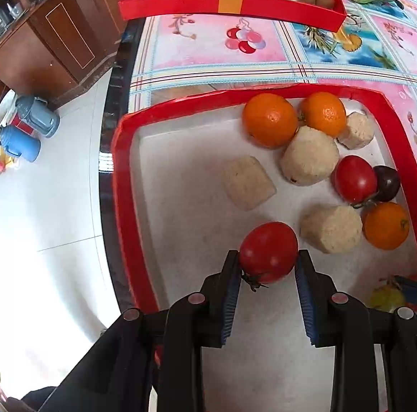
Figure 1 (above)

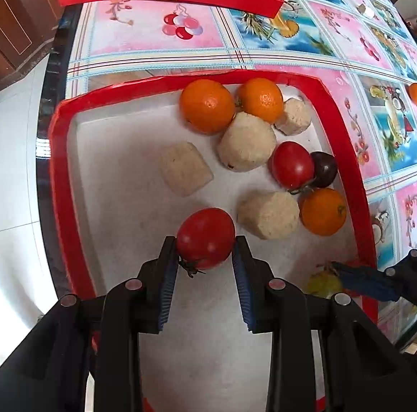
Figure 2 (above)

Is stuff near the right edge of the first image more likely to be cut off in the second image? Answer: no
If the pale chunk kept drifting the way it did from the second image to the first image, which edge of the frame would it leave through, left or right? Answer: right
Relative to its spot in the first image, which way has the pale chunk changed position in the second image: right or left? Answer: left
